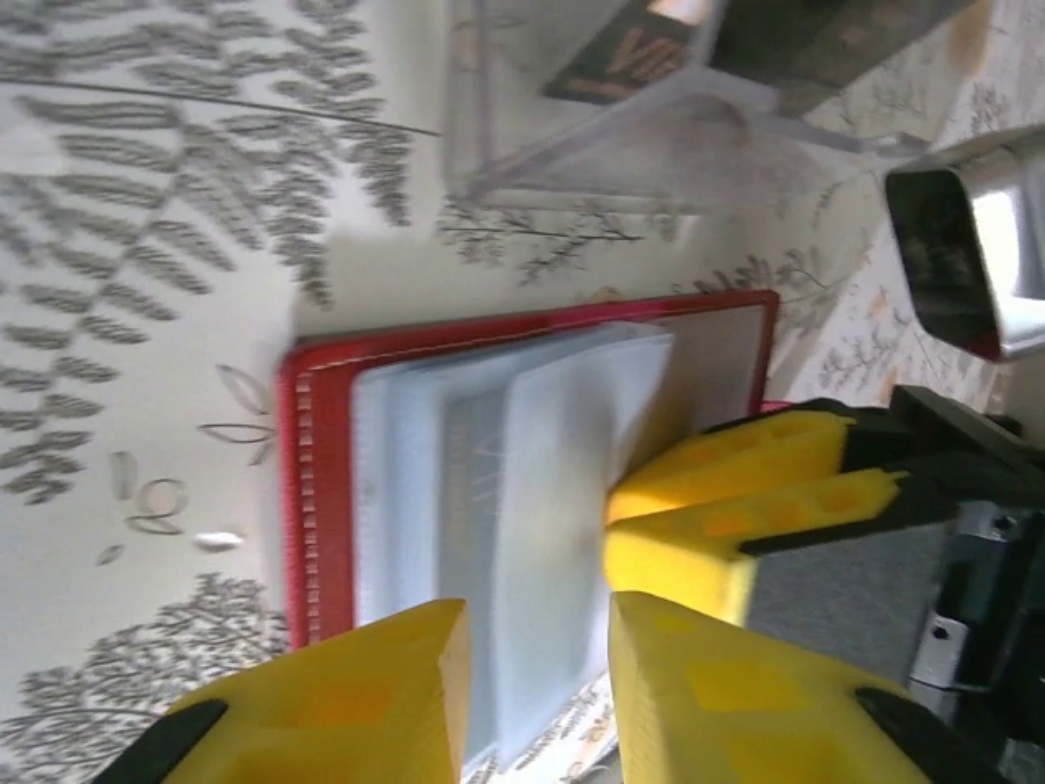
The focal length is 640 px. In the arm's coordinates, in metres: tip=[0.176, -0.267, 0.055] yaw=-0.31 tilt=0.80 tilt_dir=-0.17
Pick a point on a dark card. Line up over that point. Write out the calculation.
Dark card: pixel (631, 62)
Spot straight below the gripper: (412, 543)
Offset right in the picture: about 0.046 m
Offset up in the picture: about 0.081 m
Picture right, in the arm's axes = (cos(yaw), sin(yaw)) = (cos(-0.31), sin(-0.31)) = (0.952, -0.305)
Picture up, in the arm's axes = (-sin(yaw), cos(yaw)) = (0.305, 0.952)
Move = offset right * picture right + offset up * picture up = 0.046 * (0.952, -0.305) + 0.081 * (0.305, 0.952) = (0.068, 0.063) m
Target = tip + move = (0.176, -0.267) + (0.068, 0.063) = (0.244, -0.204) m
Length of the move = sqrt(0.068^2 + 0.063^2) = 0.093 m
Already lined up (within 0.02 m)? 0.093 >= 0.02, so no
